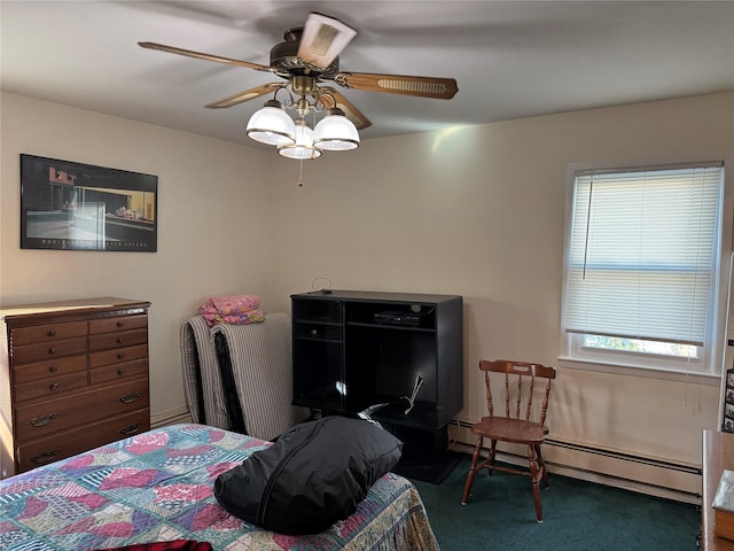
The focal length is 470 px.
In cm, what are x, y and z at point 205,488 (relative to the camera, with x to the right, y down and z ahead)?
(-57, 75, 167)

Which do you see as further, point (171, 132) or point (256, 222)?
point (256, 222)

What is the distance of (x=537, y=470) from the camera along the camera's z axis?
2717mm

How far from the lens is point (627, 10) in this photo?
69.1 inches

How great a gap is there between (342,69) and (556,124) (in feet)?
5.13

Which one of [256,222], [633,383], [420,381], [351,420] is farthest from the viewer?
[256,222]

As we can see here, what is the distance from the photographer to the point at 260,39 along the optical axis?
2.01m

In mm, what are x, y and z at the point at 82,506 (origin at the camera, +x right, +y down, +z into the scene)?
(-940, 762, 1561)

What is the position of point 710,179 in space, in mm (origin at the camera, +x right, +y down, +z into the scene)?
(1962, -547, 2703)

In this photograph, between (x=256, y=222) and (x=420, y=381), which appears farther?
(x=256, y=222)

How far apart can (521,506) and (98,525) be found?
2267 mm

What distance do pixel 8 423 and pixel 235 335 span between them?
4.75ft

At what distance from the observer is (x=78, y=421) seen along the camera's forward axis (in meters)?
2.61

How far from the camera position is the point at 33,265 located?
282 cm

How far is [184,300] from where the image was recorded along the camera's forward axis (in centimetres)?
366

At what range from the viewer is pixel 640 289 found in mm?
2910

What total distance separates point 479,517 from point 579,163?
2240 mm

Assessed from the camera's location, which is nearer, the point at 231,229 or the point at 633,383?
the point at 633,383

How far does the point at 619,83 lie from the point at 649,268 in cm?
111

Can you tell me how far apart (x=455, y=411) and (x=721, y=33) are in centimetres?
254

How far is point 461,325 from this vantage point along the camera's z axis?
11.3 ft

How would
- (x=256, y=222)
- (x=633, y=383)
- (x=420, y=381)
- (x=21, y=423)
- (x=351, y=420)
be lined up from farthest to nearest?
(x=256, y=222) → (x=420, y=381) → (x=633, y=383) → (x=21, y=423) → (x=351, y=420)

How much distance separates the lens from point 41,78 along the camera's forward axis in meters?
2.48
